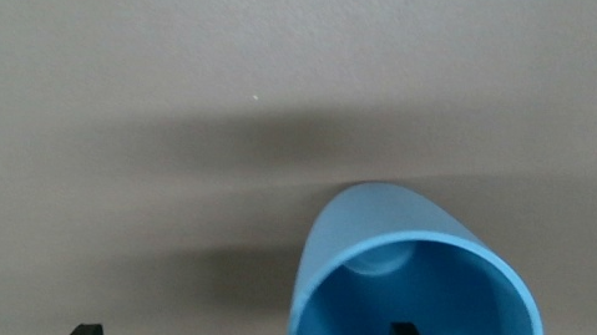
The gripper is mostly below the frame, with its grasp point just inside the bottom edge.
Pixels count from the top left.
| the blue cup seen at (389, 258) L/R of the jaws | right |
